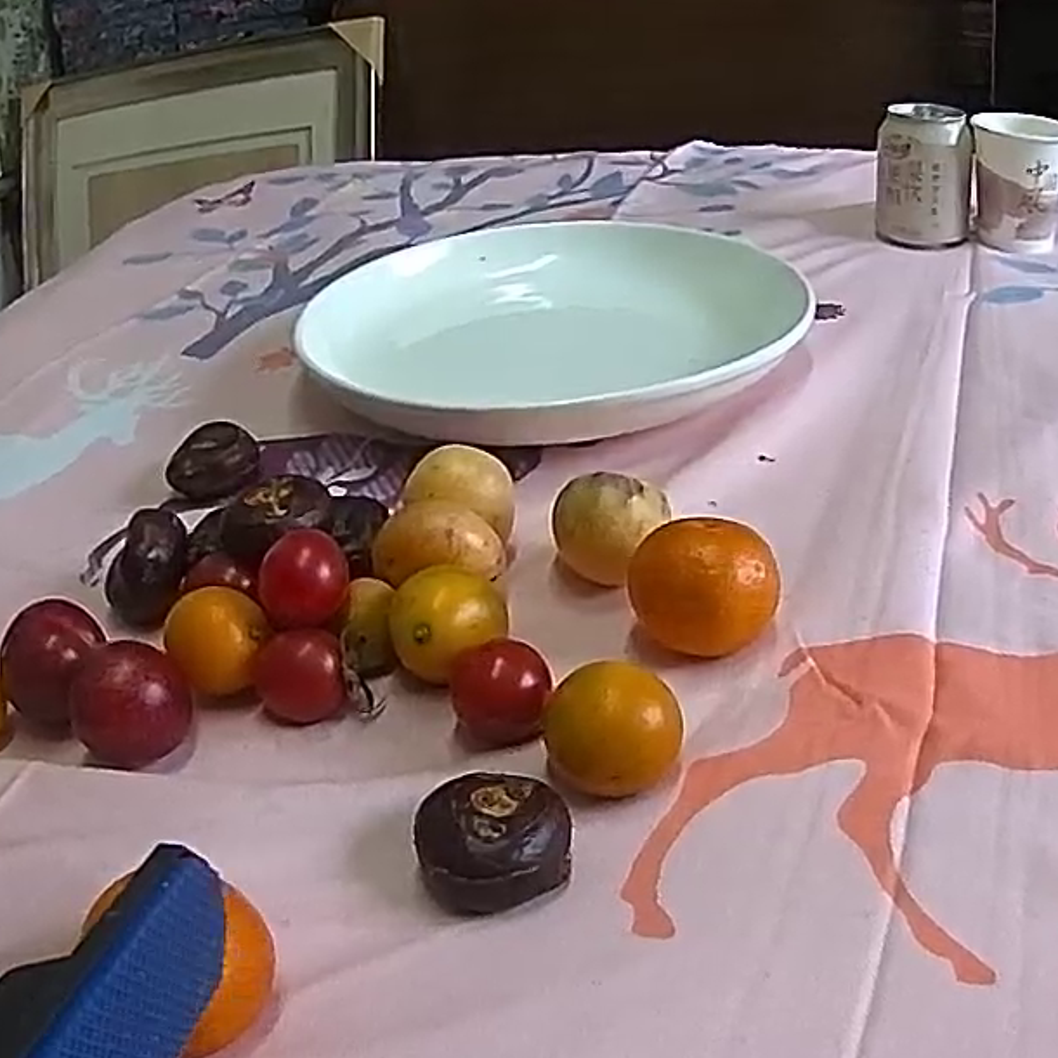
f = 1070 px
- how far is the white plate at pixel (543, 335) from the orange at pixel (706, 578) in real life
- 10.7 in
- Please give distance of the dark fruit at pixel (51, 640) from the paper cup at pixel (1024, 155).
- 23.8 in
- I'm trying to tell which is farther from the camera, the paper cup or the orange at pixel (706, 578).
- the paper cup
